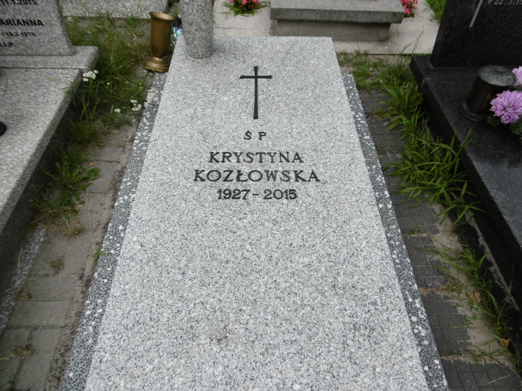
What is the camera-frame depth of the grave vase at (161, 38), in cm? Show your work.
Edges: (162, 12), (156, 71)
Actual size across the line of sight ≈ 32.1 cm
Apparent size = √((162 - 156)² + (71 - 12)²) = 59 px
Focal length ≈ 360 px
Distance = focal length × actual size / apparent size = 360 × 32.1 / 59 = 195.9 cm
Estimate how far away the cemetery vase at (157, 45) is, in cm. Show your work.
Edges: (162, 13), (156, 71)
Actual size across the line of sight ≈ 32.0 cm
Apparent size = √((162 - 156)² + (71 - 13)²) = 58 px
Distance = focal length × actual size / apparent size = 360 × 32.0 / 58 = 198.6 cm
